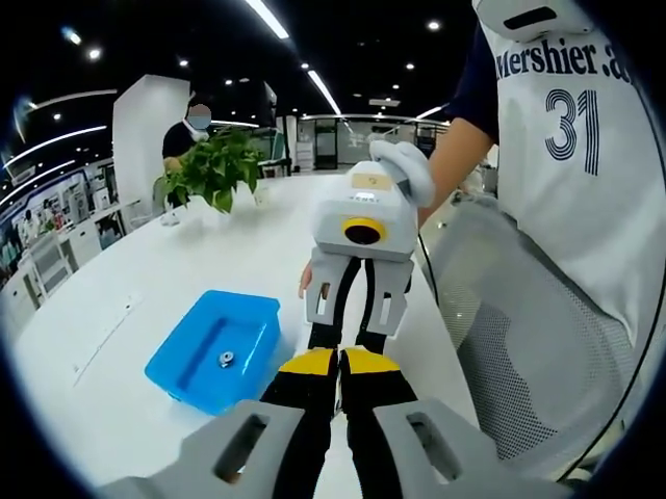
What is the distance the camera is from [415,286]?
1.218 ft

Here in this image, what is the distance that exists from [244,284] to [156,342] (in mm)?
202

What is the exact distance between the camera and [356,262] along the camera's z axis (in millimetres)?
181

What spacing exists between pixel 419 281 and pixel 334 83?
4870 mm

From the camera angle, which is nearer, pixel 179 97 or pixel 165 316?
pixel 165 316

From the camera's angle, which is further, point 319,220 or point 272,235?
point 272,235

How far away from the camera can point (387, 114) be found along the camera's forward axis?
4.665m

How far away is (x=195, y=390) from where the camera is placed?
180 mm

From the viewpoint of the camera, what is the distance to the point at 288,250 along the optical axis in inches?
20.19

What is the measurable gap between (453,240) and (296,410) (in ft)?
1.312

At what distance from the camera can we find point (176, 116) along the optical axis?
2170 millimetres

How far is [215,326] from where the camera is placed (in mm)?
277

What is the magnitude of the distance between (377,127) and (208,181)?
5.278 meters

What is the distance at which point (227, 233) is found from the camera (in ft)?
2.059

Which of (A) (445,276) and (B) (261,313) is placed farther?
(A) (445,276)

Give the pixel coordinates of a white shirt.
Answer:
(562, 157)

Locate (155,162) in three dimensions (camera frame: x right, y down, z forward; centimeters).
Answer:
(-242.0, -118.6, 203.8)

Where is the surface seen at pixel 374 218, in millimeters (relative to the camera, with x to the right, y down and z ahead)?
(23, -19, 128)
